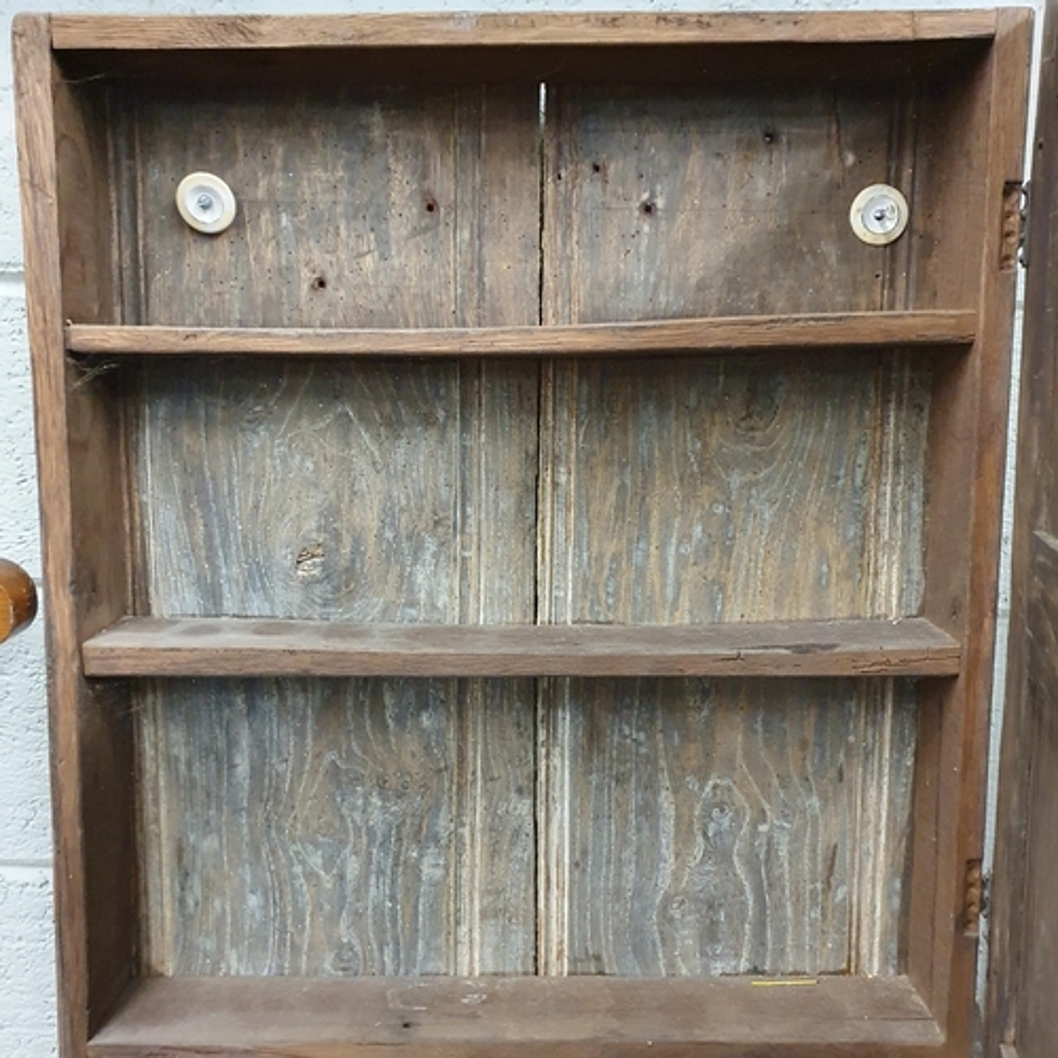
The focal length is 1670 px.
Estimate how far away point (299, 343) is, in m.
0.880
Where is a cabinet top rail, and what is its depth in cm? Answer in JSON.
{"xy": [515, 30], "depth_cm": 85.5}
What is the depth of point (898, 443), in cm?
95.3
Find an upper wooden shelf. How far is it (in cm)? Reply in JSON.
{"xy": [549, 337], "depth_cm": 87.6}
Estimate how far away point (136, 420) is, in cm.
95.6
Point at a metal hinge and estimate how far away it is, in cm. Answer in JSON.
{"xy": [1025, 223], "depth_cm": 86.6}
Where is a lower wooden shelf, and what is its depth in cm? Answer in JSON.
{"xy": [515, 650], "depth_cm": 90.3}
